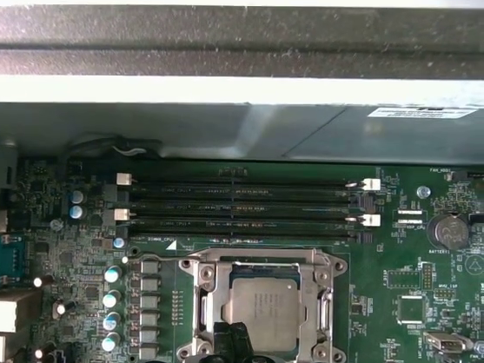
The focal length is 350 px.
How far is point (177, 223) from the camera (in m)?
0.212
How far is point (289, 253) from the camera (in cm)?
21.0
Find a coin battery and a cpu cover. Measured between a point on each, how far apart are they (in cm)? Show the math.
Coin battery: at (447, 233), depth ≈ 20.5 cm
Cpu cover: at (208, 306), depth ≈ 20.4 cm
Offset across the image ≈ 15.1 cm
Depth offset = 20.5 − 20.4 = 0.1 cm
Total distance = √(offset across the image² + depth offset²) = √(15.1² + 0.1²) = 15.1 cm
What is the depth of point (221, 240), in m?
0.212
